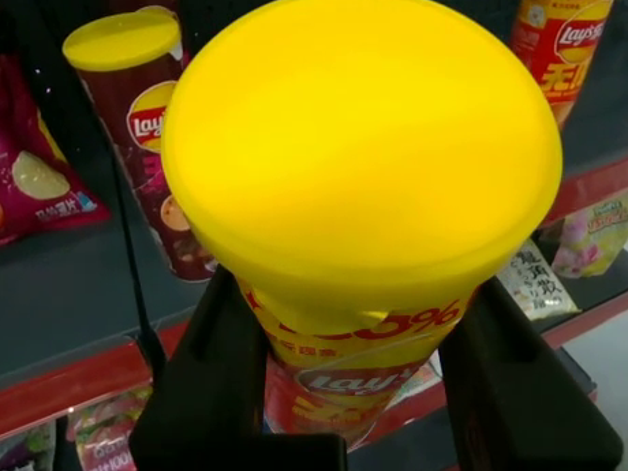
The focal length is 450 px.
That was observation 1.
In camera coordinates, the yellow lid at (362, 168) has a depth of 6 cm.
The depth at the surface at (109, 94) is 26 cm.
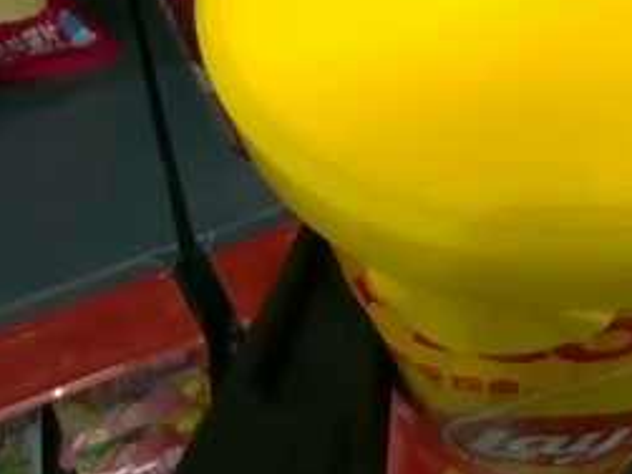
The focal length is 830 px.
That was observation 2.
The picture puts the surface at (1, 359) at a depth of 39 cm.
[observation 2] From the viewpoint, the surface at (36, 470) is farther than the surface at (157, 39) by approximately 31 cm.
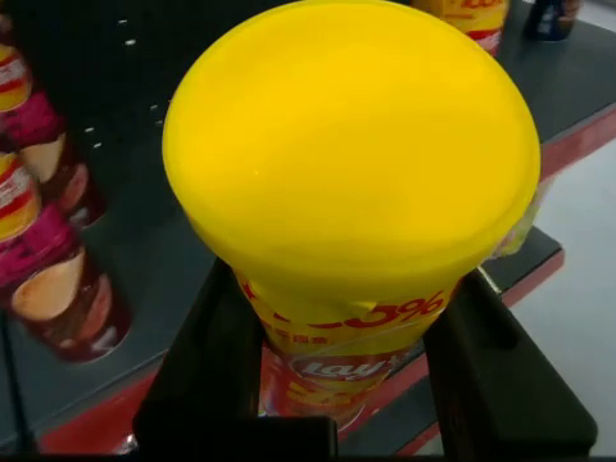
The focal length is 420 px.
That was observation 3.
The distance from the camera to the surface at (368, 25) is 8 cm.
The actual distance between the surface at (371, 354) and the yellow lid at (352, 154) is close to 4 cm.
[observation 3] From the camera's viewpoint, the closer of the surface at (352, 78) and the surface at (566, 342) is the surface at (352, 78).
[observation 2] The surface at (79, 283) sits 39 cm from the camera.
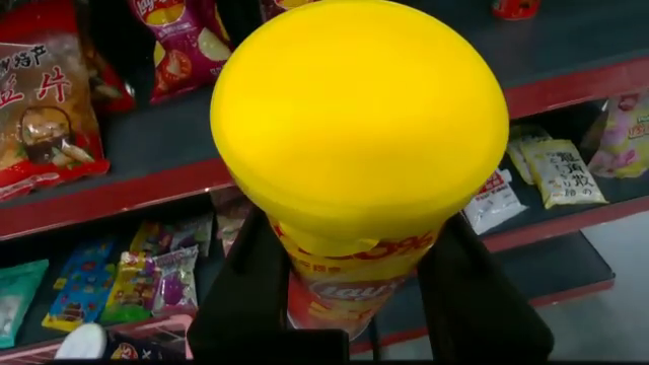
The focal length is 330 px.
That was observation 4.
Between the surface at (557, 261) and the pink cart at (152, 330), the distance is 119 cm.
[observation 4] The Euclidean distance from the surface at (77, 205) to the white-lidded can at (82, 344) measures 17 cm.
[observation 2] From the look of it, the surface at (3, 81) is 49 cm from the camera.
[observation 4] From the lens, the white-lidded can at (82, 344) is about 39 cm away.
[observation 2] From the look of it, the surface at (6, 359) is 39 cm from the camera.
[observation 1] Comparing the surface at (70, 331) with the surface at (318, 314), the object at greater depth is the surface at (70, 331).
